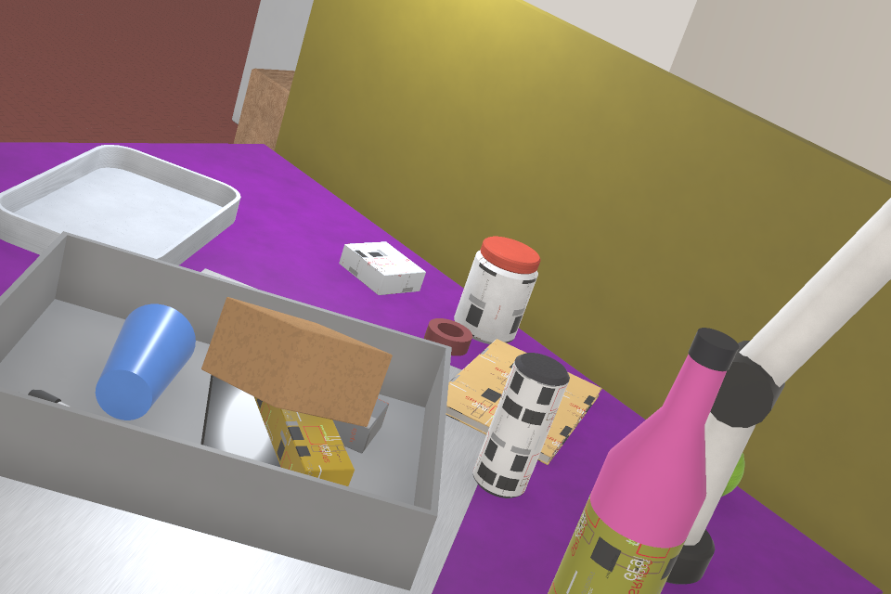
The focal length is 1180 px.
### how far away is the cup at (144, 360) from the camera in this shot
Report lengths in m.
1.02

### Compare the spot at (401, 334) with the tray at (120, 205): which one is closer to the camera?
spot at (401, 334)

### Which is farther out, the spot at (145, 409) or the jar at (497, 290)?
jar at (497, 290)

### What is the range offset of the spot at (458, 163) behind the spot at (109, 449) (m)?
0.67

